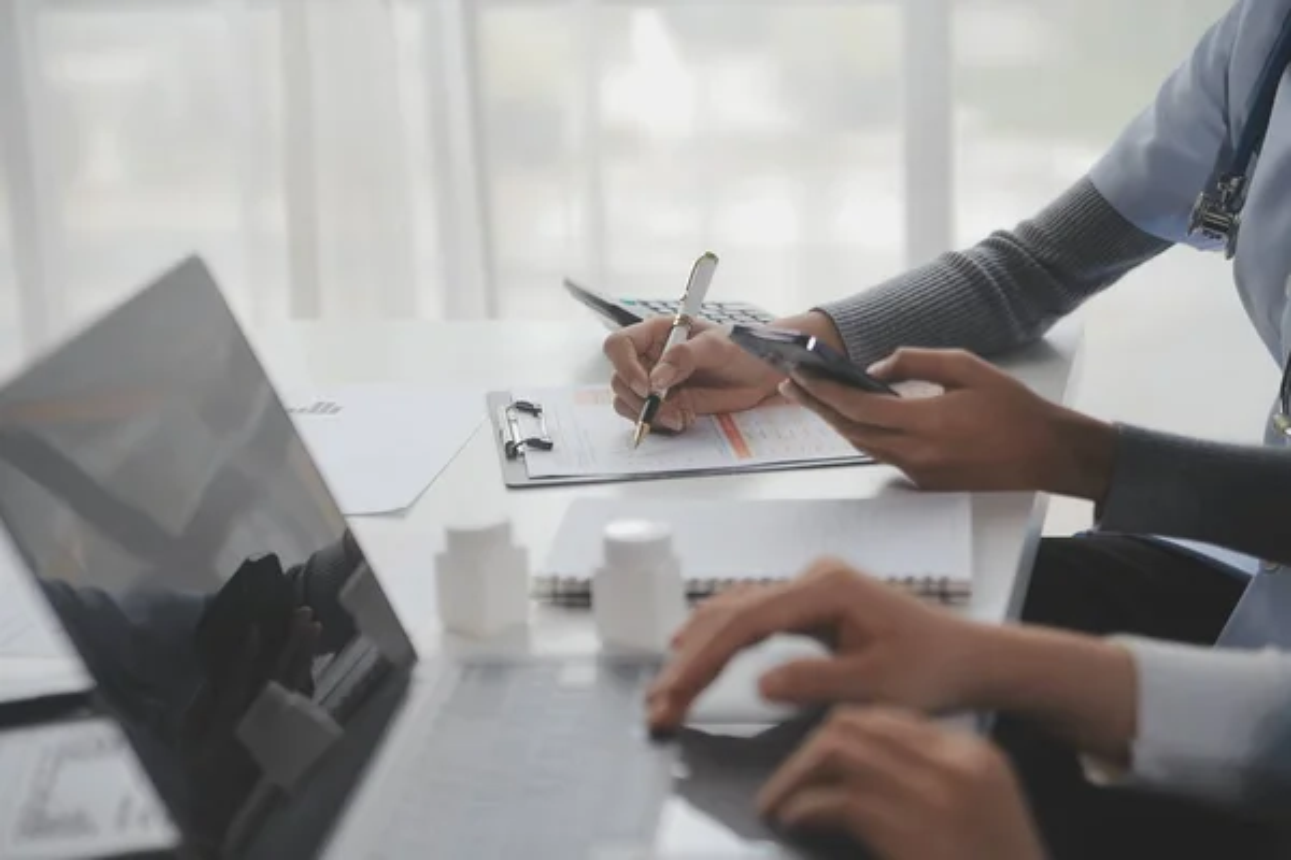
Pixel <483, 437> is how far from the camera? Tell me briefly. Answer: 1.81 meters.
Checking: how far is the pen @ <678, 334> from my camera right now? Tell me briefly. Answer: 1.84 meters from the camera.
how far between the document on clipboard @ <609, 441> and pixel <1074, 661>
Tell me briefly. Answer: About 0.48 meters.
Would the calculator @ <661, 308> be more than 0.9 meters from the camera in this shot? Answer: yes
